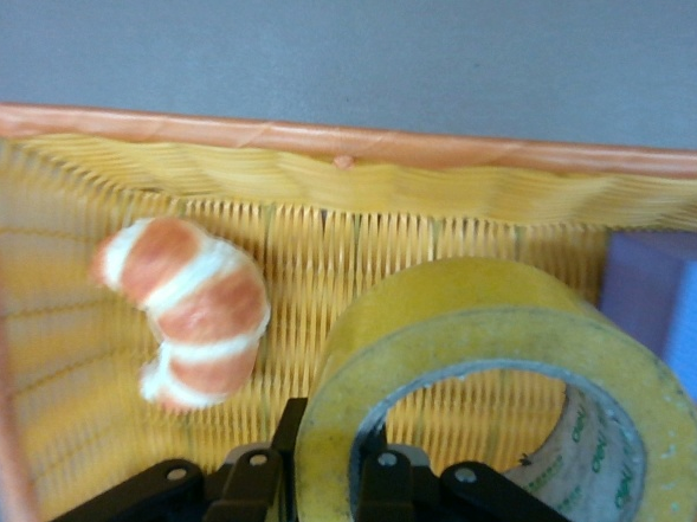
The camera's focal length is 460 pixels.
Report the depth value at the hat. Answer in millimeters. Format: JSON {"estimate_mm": null}
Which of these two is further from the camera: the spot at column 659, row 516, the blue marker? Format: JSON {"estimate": null}
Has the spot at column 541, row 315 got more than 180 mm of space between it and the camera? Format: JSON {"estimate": false}
